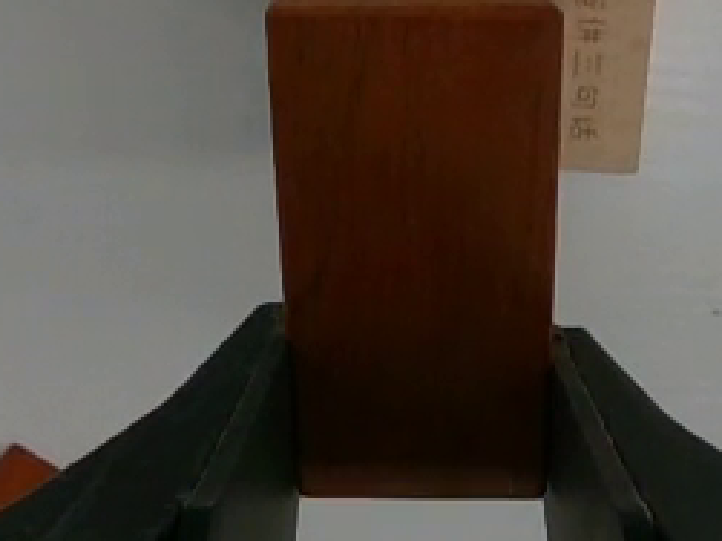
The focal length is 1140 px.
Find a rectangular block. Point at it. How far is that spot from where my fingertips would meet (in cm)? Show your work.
Where the fingertips would meet: at (416, 334), depth ≈ 14.9 cm
Rectangular block: at (412, 56), depth ≈ 11.3 cm
Ahead = object depth - fingertip depth = 11.3 - 14.9 = -3.6 cm
Right of the fingertips ≈ 0.0 cm
Down from the fingertips ≈ -3.3 cm
Total distance = √(ahead² + right² + down²) = √((-3.6)² + 0.0² + (-3.3)²) = 4.9 cm
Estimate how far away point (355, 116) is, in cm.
11.5
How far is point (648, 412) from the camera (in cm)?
10.4
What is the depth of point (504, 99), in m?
0.115
